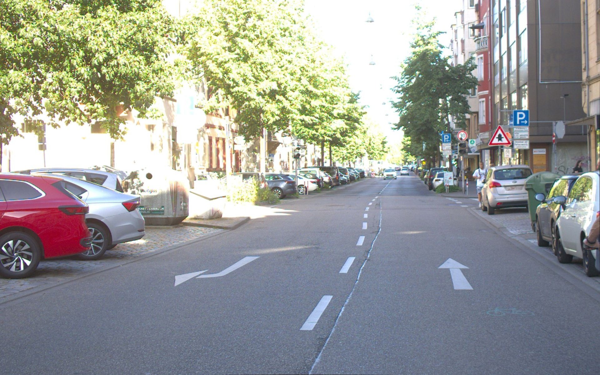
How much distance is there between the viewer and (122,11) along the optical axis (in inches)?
958

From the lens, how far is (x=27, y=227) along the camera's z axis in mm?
15029

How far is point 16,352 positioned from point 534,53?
57393 mm

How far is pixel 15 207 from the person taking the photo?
14.9 meters

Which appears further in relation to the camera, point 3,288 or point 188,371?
point 3,288

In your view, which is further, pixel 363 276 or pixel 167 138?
pixel 167 138

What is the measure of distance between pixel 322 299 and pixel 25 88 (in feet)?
40.5

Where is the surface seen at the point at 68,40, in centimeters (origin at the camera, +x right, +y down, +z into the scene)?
(-502, -312, 2349)

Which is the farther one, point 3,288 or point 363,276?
point 363,276

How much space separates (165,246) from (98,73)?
14.6 ft

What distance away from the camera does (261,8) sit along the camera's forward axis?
49076mm

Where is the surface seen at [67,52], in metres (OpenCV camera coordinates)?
(-5.72, -3.23, 26.54)

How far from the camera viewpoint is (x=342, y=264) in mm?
17716

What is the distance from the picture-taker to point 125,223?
1812 cm

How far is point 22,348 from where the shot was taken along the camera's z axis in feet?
30.0

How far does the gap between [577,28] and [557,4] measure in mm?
1737

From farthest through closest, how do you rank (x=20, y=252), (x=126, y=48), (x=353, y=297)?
(x=126, y=48) → (x=20, y=252) → (x=353, y=297)

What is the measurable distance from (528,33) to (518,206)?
32.7 meters

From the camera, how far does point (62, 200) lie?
49.9 ft

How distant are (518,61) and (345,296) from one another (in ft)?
200

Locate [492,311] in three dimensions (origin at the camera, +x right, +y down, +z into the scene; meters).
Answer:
(2.17, 1.41, 11.90)

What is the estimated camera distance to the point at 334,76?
73.7 m

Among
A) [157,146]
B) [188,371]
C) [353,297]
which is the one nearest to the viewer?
[188,371]
